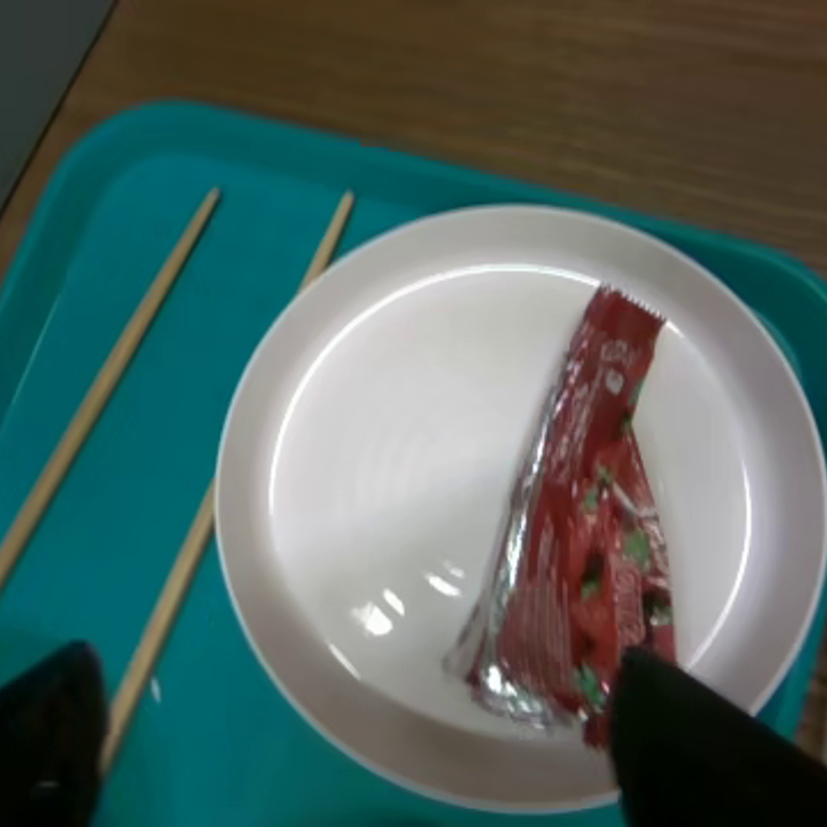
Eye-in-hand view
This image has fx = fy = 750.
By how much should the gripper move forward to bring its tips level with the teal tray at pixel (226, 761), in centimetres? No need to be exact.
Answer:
About 11 cm
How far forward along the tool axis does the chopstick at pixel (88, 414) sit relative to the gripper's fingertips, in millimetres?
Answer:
About 182 mm
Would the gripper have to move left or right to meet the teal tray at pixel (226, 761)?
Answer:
Left
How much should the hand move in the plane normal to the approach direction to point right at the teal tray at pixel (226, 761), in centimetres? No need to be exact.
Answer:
Left 4 cm / down 14 cm
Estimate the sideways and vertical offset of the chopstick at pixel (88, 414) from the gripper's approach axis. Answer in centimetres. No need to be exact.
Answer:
Left 10 cm / down 5 cm
